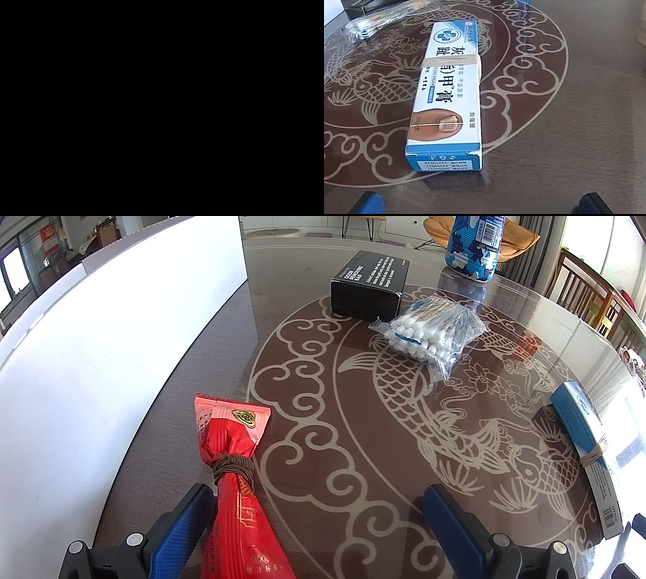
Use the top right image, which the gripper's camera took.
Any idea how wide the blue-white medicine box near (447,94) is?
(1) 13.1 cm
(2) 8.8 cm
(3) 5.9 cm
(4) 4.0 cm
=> 4
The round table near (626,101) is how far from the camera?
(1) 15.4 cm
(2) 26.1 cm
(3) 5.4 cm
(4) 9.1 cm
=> 1
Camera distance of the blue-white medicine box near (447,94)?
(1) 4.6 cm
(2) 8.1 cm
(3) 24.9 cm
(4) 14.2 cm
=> 4
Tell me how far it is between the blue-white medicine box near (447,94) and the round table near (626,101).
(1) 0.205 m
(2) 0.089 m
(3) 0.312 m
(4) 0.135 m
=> 4
